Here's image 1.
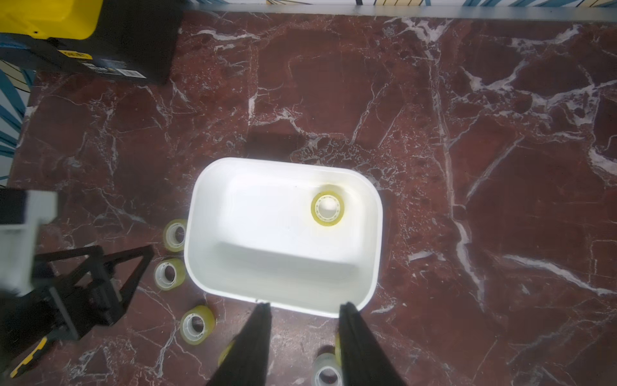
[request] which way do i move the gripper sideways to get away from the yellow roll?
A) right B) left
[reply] A)
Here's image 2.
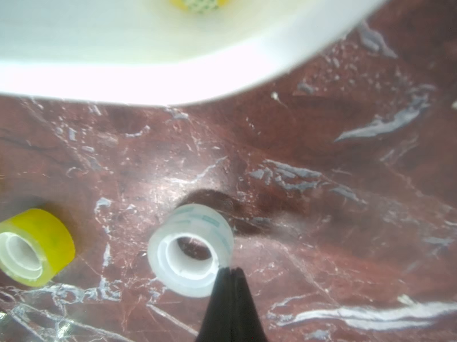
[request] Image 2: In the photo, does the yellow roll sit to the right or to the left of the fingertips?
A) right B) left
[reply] B)
